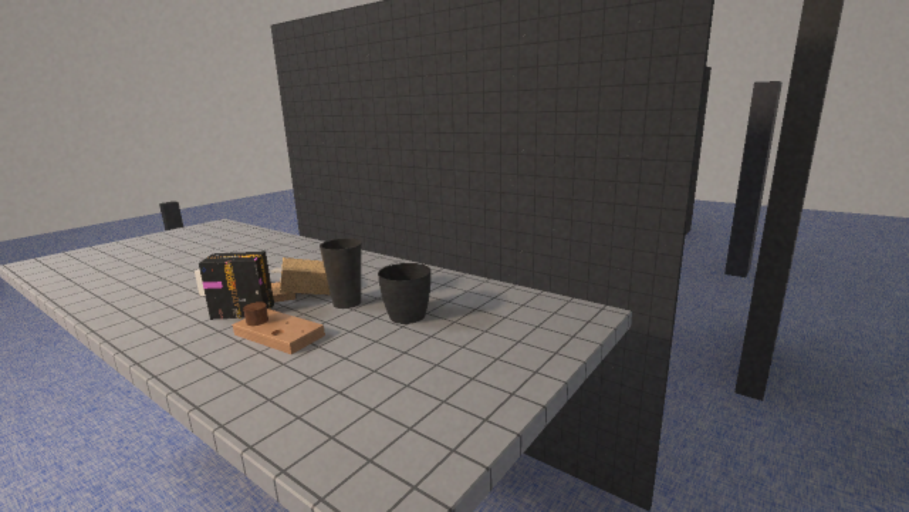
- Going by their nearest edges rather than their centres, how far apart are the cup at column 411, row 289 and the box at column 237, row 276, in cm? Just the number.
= 19
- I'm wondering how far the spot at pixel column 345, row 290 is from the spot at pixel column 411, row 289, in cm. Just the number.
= 14
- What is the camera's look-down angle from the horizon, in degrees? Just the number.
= 18
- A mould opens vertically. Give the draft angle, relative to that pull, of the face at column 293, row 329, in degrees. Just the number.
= 90
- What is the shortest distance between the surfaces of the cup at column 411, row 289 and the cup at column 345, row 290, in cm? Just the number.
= 5
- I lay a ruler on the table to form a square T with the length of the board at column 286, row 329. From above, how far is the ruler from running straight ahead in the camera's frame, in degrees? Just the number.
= 31
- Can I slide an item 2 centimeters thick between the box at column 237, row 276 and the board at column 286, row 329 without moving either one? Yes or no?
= No.
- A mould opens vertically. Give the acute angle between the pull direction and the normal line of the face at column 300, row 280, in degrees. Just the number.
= 90
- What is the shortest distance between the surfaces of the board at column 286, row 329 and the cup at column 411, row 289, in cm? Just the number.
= 10
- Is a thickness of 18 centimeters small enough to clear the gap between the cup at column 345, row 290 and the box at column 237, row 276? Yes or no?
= No.
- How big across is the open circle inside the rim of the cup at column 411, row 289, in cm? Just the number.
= 8
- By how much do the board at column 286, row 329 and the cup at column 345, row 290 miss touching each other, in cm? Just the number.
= 8
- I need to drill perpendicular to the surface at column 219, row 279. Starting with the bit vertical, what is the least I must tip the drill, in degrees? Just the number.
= 90
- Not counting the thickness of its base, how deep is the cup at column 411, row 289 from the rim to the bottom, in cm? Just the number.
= 7
